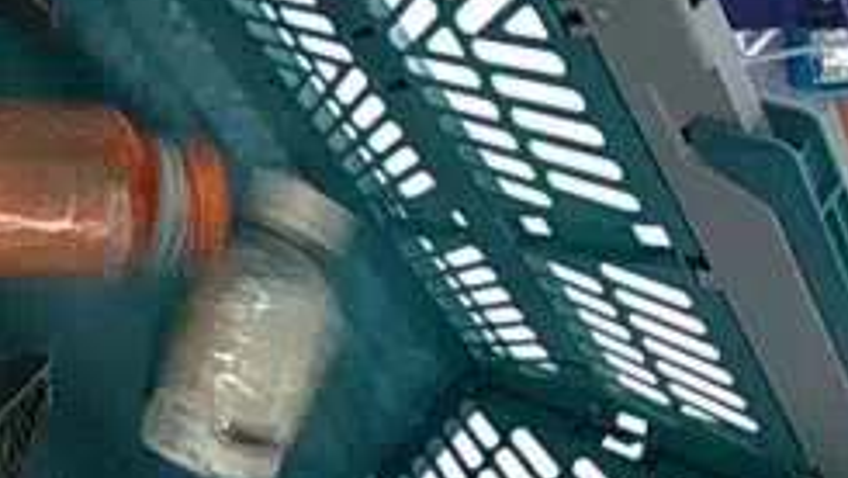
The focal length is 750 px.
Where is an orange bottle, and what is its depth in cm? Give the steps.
Position in the image: (5, 188)
Endpoints: (41, 105), (41, 275)
Size in pixels = 275 - 105 = 170 px
Physical size ≈ 6.0 cm
Depth = focal length * physical size / size in pixels = 750 * 6.0 / 170 = 26.5 cm
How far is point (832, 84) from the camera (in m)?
1.959
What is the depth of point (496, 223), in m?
0.309
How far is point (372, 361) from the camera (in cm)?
41.4
